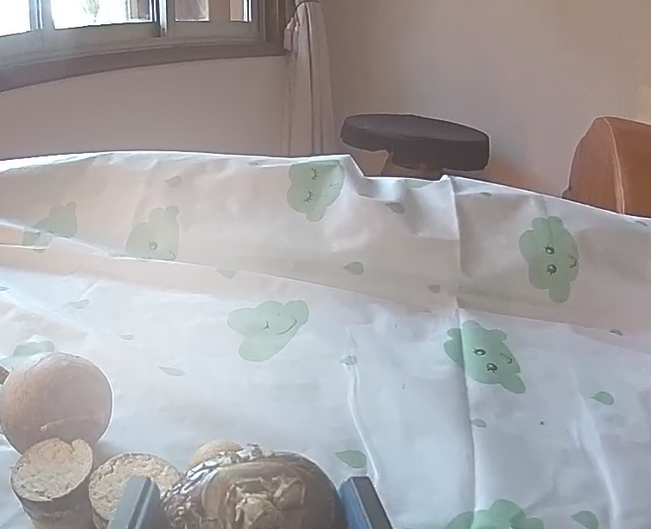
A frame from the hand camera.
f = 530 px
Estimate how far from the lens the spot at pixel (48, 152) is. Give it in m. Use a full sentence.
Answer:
From the look of it, the spot at pixel (48, 152) is 1.350 metres from the camera.
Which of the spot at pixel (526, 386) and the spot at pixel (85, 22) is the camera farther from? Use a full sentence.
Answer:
Of the two, the spot at pixel (526, 386) and the spot at pixel (85, 22), the farther is the spot at pixel (85, 22).
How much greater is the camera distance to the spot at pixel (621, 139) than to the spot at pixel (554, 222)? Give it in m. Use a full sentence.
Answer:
Compared with the spot at pixel (554, 222), the spot at pixel (621, 139) is farther from the lens by 0.825 metres.
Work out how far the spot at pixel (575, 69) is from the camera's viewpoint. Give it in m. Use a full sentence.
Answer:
From the lens, the spot at pixel (575, 69) is about 2.038 metres away.
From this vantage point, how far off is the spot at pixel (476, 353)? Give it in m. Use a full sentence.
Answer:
Measured from the camera, the spot at pixel (476, 353) is 0.286 metres away.
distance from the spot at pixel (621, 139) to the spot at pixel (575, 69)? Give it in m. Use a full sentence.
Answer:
Going straight from the spot at pixel (621, 139) to the spot at pixel (575, 69) covers 1.063 metres.
